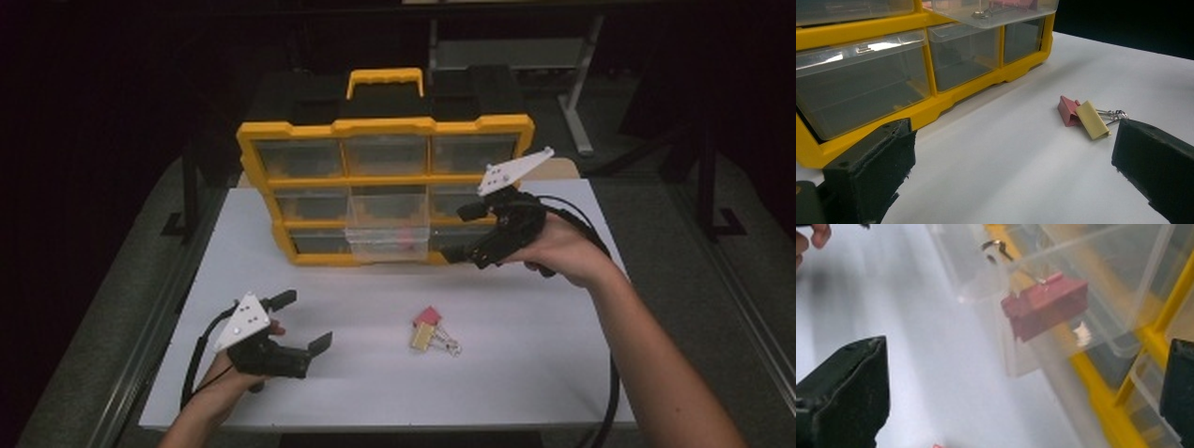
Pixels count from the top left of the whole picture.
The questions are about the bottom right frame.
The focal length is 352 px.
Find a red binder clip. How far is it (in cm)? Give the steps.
Location: (1044, 305)
Edge pixels: (1009, 321), (1086, 285)
Apparent span = √((1086 − 1009)² + (321 − 285)²) = 85 px
Real span ≈ 3.3 cm
Depth = focal length × real span / apparent span = 352 × 3.3 / 85 = 13.7 cm
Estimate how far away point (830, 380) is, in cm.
7.2
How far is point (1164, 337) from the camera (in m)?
0.178
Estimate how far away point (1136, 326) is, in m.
0.180
